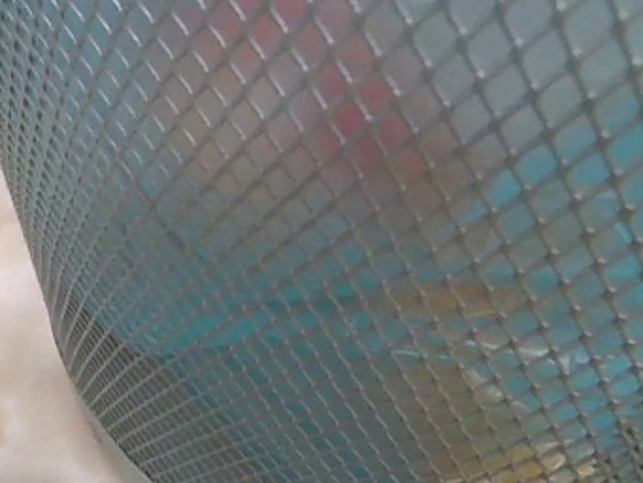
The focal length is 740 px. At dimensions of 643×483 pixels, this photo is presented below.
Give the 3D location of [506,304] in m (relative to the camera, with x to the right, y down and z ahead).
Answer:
(0.019, 0.007, 0.079)

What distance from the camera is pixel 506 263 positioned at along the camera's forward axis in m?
0.077

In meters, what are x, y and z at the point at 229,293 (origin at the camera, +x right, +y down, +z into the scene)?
(-0.011, 0.006, 0.090)

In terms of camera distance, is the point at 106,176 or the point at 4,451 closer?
the point at 106,176

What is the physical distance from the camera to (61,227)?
106 mm

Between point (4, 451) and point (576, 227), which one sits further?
point (4, 451)

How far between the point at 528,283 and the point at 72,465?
122mm

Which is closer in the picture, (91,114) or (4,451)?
(91,114)

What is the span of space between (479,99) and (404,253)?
0.71 inches

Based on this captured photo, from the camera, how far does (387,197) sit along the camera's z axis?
75 mm

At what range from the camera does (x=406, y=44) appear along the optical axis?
6.7 centimetres

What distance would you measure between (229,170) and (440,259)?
2.4 cm

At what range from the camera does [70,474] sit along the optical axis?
0.521 ft

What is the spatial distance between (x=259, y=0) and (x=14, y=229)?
176 mm

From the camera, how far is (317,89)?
7.1 cm

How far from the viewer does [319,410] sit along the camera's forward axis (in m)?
0.096

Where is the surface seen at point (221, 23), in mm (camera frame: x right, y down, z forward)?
(-10, -21, 71)

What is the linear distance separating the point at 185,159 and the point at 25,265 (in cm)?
14.6

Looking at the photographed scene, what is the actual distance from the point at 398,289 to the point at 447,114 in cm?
2.1

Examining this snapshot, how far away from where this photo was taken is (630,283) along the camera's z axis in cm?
7.6

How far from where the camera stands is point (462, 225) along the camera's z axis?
0.075m
